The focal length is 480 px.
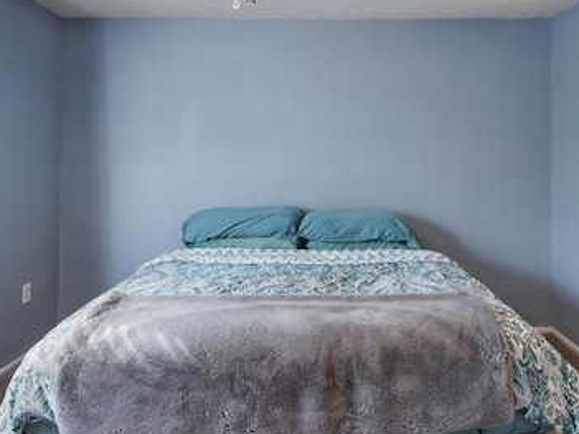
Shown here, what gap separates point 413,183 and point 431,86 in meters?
0.71

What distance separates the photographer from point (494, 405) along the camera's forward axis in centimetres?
157

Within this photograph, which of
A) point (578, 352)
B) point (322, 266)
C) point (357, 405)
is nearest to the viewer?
point (357, 405)

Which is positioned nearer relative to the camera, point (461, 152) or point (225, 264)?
point (225, 264)

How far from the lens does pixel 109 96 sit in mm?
3464

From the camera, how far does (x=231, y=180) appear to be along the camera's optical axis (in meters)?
3.50

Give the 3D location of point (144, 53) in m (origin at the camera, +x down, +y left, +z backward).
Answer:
(-1.19, 1.06, -3.44)

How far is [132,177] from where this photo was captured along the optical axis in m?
3.50

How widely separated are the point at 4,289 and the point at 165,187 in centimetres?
121

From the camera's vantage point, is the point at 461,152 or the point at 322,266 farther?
the point at 461,152

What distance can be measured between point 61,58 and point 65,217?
1.16 meters

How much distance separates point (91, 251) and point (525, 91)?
336cm

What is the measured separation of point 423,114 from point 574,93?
38.0 inches

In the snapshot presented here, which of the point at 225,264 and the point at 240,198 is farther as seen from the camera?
the point at 240,198

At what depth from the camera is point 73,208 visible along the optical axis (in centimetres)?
351

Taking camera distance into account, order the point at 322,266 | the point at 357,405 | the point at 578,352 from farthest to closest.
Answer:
the point at 578,352 > the point at 322,266 > the point at 357,405

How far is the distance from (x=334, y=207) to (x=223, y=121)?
1021 millimetres

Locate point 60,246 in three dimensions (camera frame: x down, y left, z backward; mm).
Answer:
(214, 1690, -3520)

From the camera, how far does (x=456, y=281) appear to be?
2.30 meters

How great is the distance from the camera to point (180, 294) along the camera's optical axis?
6.93 ft

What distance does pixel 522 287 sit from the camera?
3530 mm

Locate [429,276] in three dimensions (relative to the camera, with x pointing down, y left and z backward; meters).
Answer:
(0.29, -0.69, -2.40)

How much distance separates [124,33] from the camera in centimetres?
343
